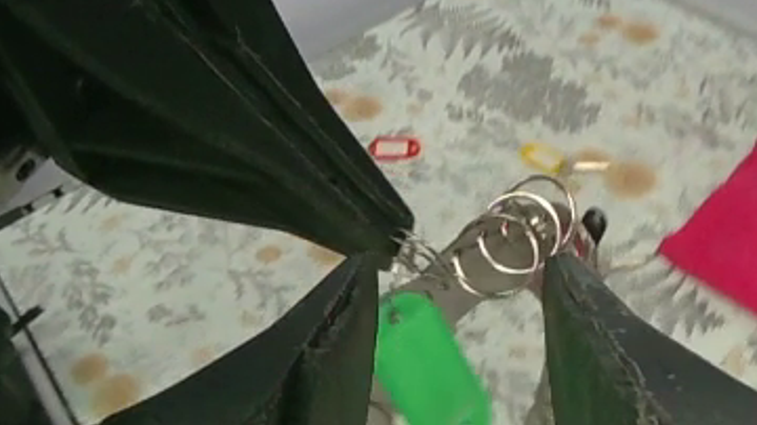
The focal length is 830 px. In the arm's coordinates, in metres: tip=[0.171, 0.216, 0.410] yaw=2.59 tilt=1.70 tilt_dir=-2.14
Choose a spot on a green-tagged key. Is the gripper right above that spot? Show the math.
Green-tagged key: at (432, 386)
Where the gripper would land: below the picture
Offset right in the picture ~ -0.014 m
Offset up in the picture ~ 0.014 m
Picture right, in the arm's axes = (cos(yaw), sin(yaw)) = (cos(2.59), sin(2.59)) = (-0.852, 0.524)
Picture up, in the arm's axes = (-sin(yaw), cos(yaw)) = (-0.524, -0.852)
Move = offset right * picture right + offset up * picture up = -0.014 * (-0.852, 0.524) + 0.014 * (-0.524, -0.852) = (0.005, -0.019) m
New position = tip + move = (0.171, 0.216) + (0.005, -0.019) = (0.176, 0.197) m
Distance to move = sqrt(0.005**2 + (-0.019)**2) = 0.01965 m
Lined up (within 0.02 m)? 0.01965 < 0.02, so yes
